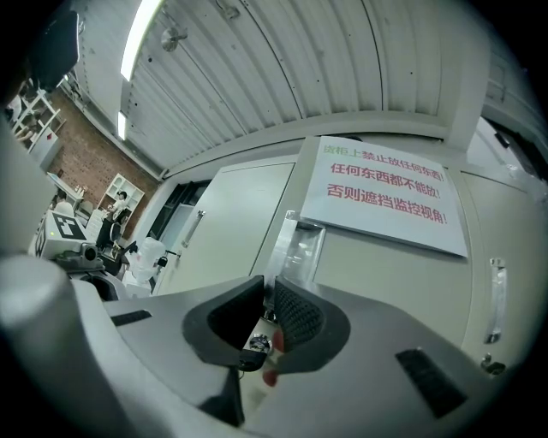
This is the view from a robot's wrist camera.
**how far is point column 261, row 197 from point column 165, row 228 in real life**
3.13 m.

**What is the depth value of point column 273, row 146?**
1.25 m.

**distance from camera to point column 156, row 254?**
1.08 m.

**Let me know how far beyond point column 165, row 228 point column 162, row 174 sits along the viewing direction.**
0.93 m.

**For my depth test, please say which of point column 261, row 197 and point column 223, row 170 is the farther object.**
Point column 223, row 170.

